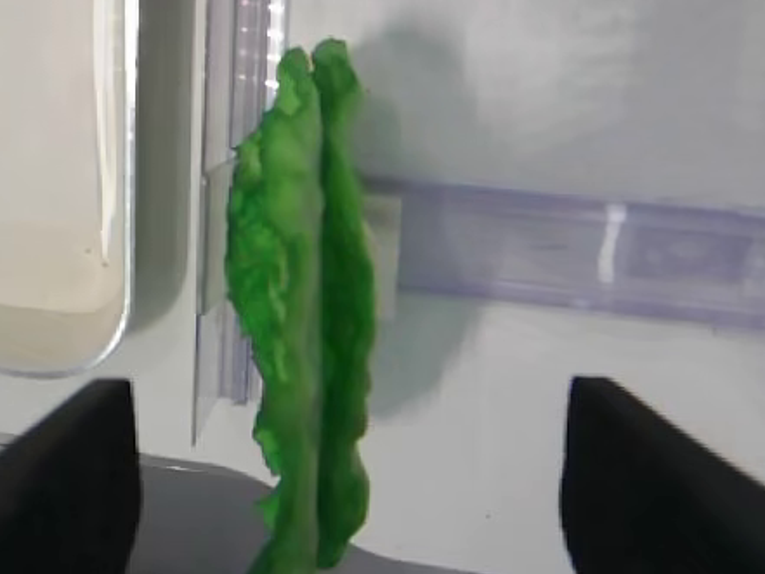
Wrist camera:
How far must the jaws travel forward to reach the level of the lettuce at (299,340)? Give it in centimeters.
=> 1.7 centimeters
